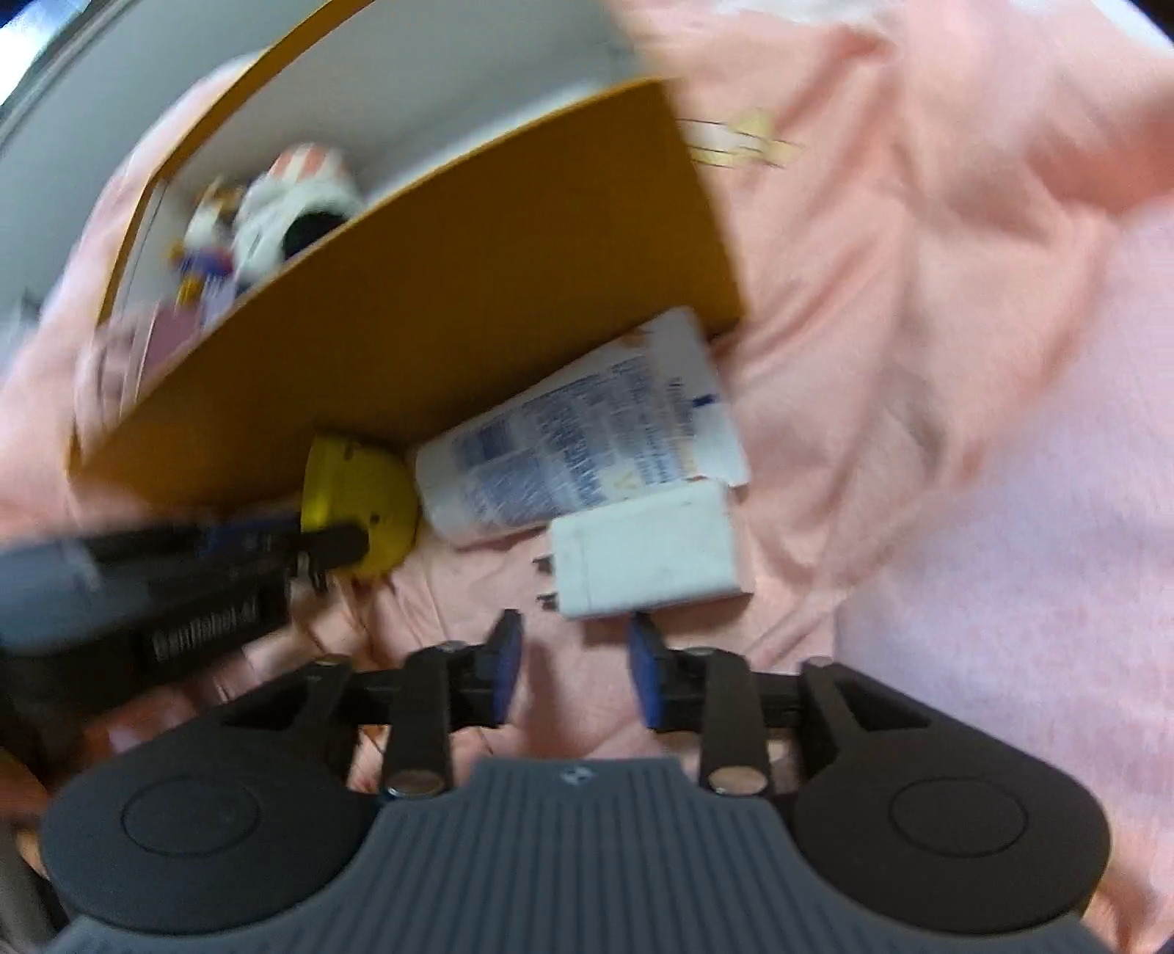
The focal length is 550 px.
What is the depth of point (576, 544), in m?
0.165
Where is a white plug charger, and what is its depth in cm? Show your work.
Pixel: (646, 551)
Endpoints: (636, 498), (656, 609)
Span in pixels = sqrt((656 - 636)^2 + (609 - 498)^2) = 113 px
Physical span ≈ 3.2 cm
Depth = focal length * physical span / span in pixels = 550 * 3.2 / 113 = 15.6 cm
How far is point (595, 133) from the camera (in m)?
0.093
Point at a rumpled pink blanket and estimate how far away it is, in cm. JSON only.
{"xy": [954, 366], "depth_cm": 11.5}
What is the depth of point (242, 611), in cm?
12.3
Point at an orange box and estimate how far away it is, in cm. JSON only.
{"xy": [439, 309], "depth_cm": 14.6}
